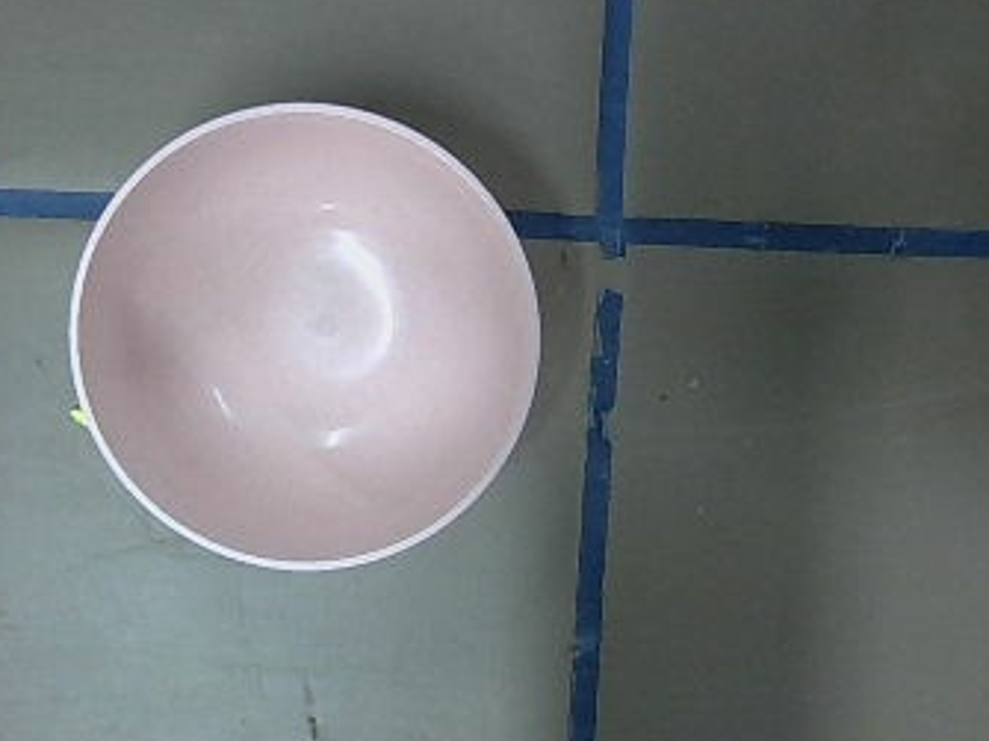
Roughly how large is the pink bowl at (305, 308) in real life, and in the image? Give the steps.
Physical span: about 15.1 cm
Edges: (72, 336), (538, 336)
Span in the image = 538 - 72 = 466 px
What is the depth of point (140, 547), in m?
0.513
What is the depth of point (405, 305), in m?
0.492
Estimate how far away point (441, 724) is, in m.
0.522
